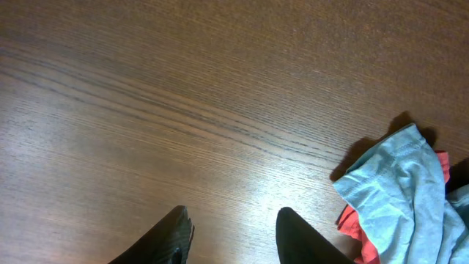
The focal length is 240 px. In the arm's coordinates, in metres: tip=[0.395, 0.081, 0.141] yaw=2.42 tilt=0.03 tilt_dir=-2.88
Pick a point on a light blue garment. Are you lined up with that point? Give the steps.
Light blue garment: pixel (414, 222)
Where the gripper would land: (230, 106)
Error right in the image ~ 0.191 m
Error up in the image ~ -0.114 m
Image right, in the arm's axes = (cos(yaw), sin(yaw)) = (cos(2.42), sin(2.42)) = (-0.751, 0.661)
Image up, in the arm's axes = (-sin(yaw), cos(yaw)) = (-0.661, -0.751)
Move = error right * image right + error up * image up = 0.191 * (-0.751, 0.661) + (-0.114) * (-0.661, -0.751) = (-0.068, 0.212) m
New position = tip + move = (0.395, 0.081) + (-0.068, 0.212) = (0.327, 0.293) m
Distance to move = sqrt((-0.068)**2 + 0.212**2) = 0.223 m
Lined up (within 0.02 m)? 0.223 >= 0.02, so no
